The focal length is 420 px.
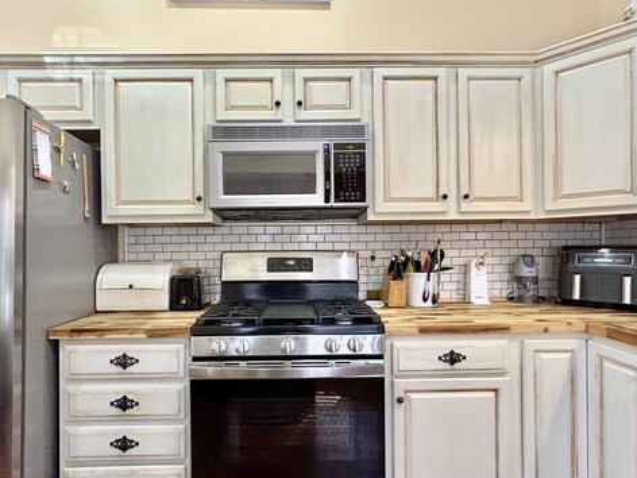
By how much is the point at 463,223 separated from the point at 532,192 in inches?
15.5

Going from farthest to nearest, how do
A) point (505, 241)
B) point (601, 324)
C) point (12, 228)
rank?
point (505, 241)
point (601, 324)
point (12, 228)

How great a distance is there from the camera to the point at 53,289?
166cm

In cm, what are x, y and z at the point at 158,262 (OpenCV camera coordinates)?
(-89, 13, 230)

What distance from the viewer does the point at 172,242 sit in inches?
92.3

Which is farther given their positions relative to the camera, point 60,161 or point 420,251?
point 420,251

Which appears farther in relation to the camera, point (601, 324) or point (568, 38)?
point (568, 38)

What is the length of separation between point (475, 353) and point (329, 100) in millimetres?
1347

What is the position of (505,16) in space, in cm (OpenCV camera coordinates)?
(107, -127, 250)

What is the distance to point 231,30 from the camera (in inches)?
95.2

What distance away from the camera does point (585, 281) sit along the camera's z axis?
2129mm

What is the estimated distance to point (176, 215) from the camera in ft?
6.76

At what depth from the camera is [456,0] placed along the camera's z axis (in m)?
2.49

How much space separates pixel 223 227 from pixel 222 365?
0.93m

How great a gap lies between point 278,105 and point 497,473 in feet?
6.23

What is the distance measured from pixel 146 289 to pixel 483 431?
1.65m

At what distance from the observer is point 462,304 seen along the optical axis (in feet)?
7.48

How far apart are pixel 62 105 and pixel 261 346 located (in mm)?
1529

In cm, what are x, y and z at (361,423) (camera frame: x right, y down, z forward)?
(17, 74, 167)

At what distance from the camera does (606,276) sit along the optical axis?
2.06m

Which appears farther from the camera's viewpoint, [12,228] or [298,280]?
[298,280]

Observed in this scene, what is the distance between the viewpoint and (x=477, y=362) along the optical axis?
1.74 m

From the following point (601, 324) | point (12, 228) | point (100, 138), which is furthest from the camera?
point (100, 138)
